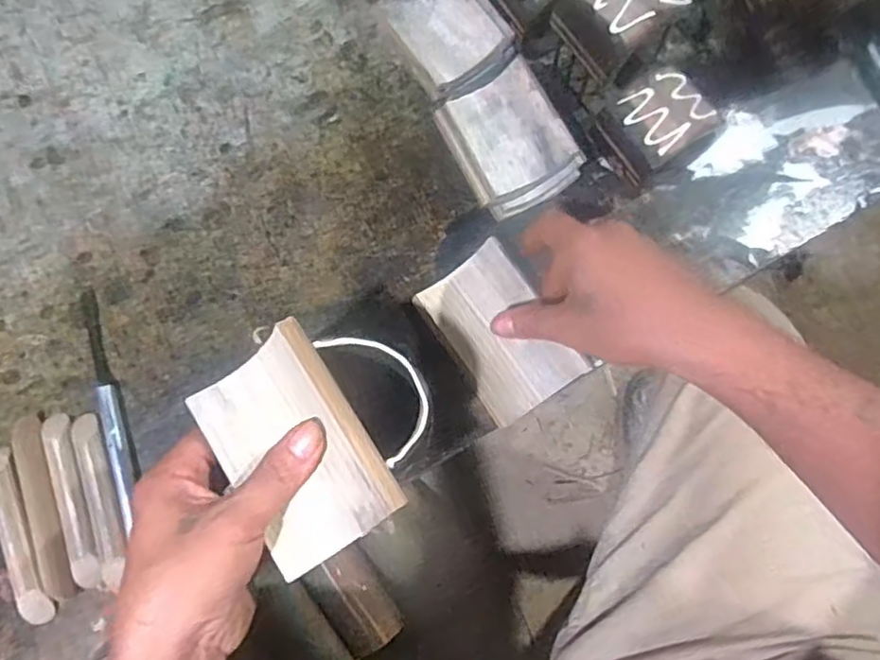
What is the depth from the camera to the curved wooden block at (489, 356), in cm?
45.4
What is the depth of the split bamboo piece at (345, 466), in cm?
33.7
